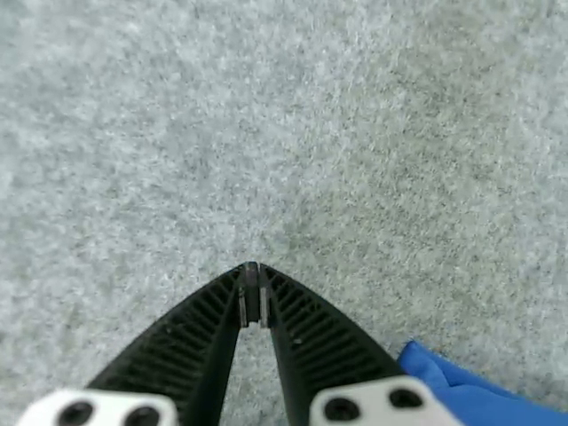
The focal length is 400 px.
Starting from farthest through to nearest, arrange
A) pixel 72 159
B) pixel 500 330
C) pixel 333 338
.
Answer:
pixel 500 330 → pixel 72 159 → pixel 333 338

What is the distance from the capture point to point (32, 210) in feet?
0.45

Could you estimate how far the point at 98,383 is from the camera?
8.1cm

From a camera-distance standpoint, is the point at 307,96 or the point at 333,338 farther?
the point at 307,96

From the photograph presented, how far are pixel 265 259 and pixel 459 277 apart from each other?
7.8cm

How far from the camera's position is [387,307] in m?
0.16

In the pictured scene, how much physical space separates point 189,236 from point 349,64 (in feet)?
0.28

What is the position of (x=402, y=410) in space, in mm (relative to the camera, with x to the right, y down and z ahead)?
(23, 37, 73)

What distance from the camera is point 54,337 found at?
140mm

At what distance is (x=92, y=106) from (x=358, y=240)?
106mm

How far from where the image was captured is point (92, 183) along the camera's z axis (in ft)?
0.46

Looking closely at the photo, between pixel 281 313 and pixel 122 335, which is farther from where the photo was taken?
pixel 122 335

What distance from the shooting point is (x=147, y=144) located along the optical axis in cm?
14.0

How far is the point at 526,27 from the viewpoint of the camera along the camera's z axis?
0.16 meters

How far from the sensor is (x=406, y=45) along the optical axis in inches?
5.99

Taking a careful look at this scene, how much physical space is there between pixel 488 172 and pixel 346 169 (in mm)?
59

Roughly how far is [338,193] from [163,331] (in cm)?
8.3

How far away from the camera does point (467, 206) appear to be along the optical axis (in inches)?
6.31

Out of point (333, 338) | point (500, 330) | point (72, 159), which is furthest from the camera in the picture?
point (500, 330)

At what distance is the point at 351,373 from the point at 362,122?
0.10 meters

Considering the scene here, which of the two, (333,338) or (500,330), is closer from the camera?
(333,338)

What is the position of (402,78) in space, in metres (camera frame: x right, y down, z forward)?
(0.048, -0.049, 0.153)

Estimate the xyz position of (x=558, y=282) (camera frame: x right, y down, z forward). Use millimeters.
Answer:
(119, 31, 169)
